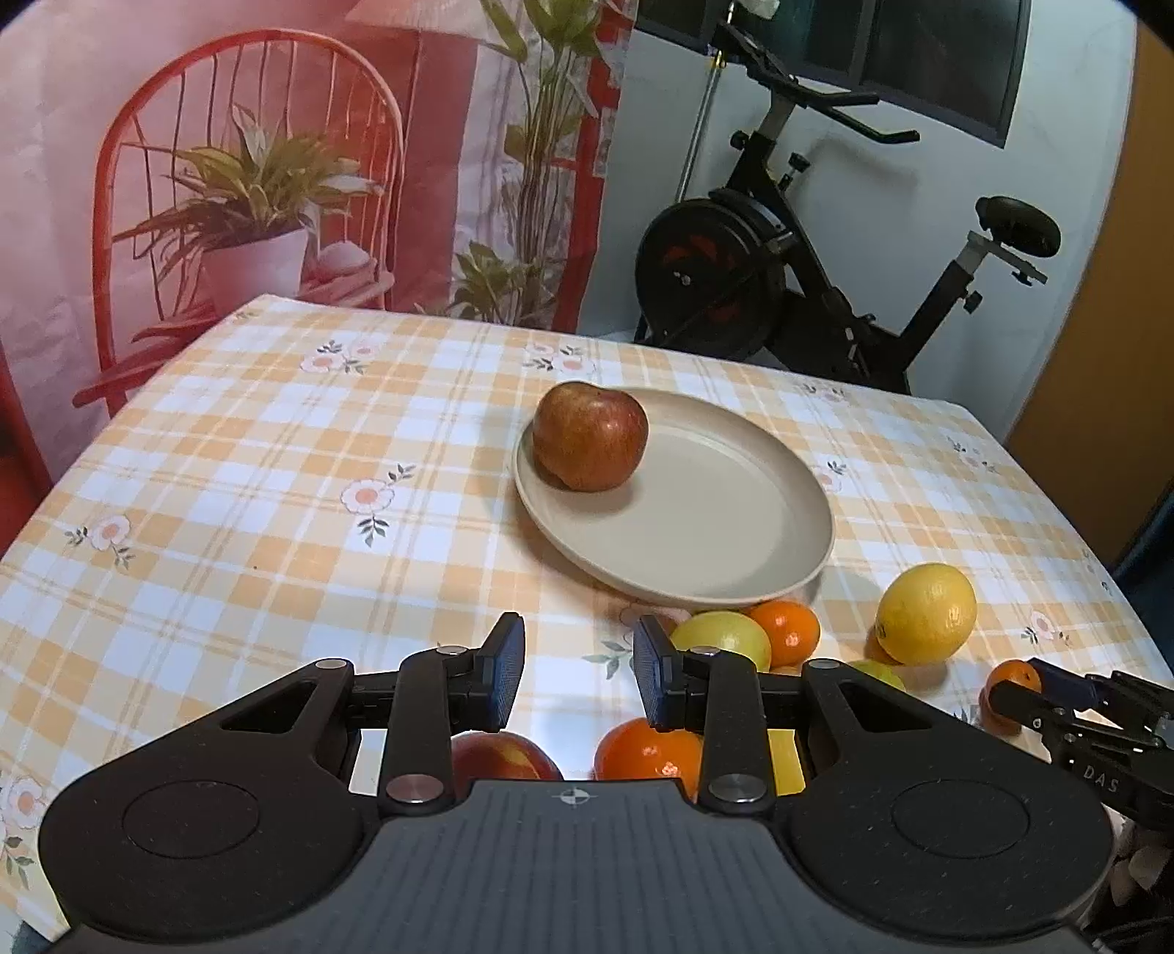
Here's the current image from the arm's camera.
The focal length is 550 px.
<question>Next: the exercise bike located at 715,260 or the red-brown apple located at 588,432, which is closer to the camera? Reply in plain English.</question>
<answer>Looking at the exercise bike located at 715,260 and the red-brown apple located at 588,432, what sits nearer the lens is the red-brown apple.</answer>
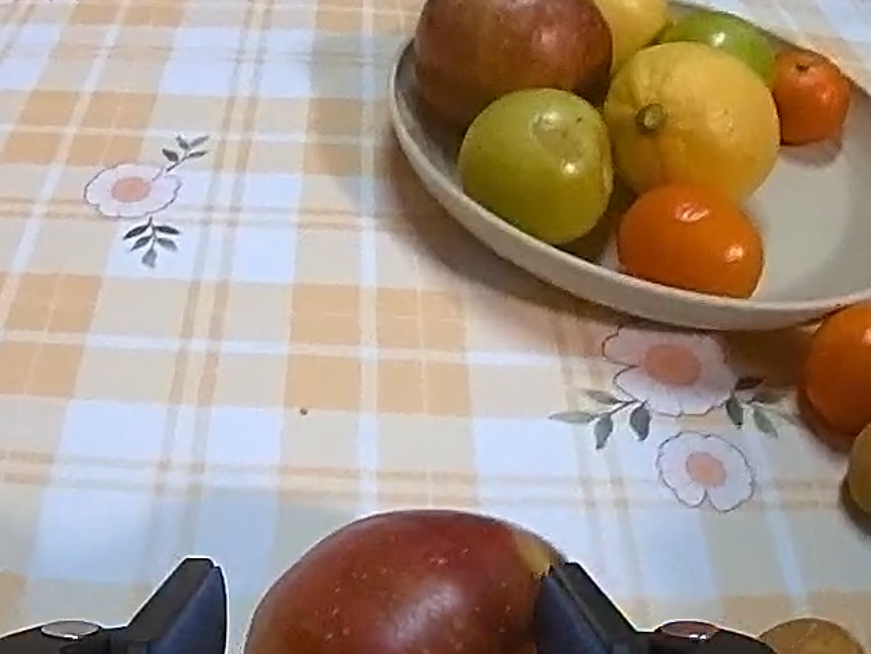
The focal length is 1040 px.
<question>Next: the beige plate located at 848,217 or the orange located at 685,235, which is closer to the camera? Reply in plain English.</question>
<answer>Looking at the beige plate located at 848,217 and the orange located at 685,235, what sits nearer the lens is the orange.</answer>
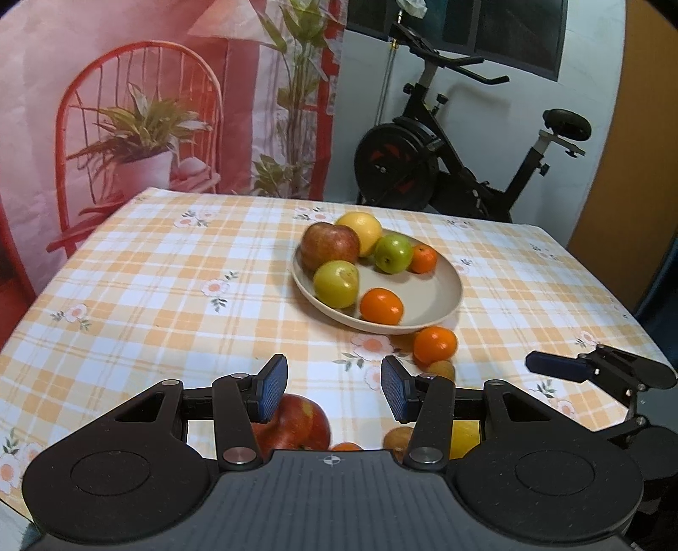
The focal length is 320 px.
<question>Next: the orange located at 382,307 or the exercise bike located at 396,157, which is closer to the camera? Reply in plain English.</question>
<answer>Looking at the orange located at 382,307 and the exercise bike located at 396,157, what sits nearer the lens is the orange.</answer>
